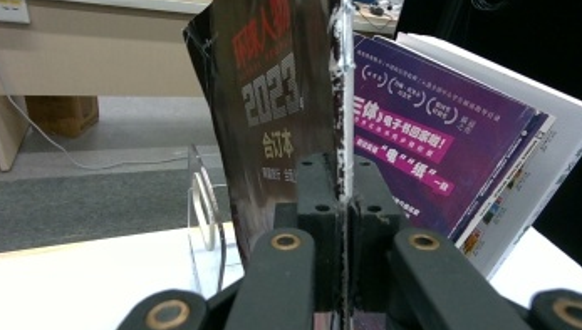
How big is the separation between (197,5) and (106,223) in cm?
85.9

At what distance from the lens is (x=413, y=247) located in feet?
0.229

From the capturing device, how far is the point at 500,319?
0.169 ft

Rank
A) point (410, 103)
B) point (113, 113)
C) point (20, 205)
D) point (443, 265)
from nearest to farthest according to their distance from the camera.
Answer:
point (443, 265), point (410, 103), point (20, 205), point (113, 113)

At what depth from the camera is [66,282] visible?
1.228ft

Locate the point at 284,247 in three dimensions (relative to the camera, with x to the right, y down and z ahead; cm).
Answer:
(-0.1, 1.6, 7.0)

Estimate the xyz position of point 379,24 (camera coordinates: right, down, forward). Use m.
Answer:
(0.409, -0.647, 1.641)

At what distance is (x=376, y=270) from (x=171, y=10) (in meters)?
1.436

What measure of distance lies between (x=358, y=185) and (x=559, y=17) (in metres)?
1.341

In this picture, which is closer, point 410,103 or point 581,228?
point 410,103

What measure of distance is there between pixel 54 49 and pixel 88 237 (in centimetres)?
66.6

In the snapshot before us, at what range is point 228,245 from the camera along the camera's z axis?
43.6cm

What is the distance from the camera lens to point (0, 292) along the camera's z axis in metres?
0.356

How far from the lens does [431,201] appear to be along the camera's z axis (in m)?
0.278

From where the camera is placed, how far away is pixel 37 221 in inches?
50.69

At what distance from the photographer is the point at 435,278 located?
0.061 m

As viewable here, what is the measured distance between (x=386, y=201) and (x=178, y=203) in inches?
58.89

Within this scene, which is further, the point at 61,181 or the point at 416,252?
the point at 61,181

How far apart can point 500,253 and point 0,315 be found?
443 mm

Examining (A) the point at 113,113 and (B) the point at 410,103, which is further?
(A) the point at 113,113

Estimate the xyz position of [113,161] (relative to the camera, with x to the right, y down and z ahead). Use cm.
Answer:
(-79.3, -1.6, 165.1)

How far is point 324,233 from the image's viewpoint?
8.0 cm

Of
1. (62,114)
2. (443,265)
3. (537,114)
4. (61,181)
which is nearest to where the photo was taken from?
(443,265)
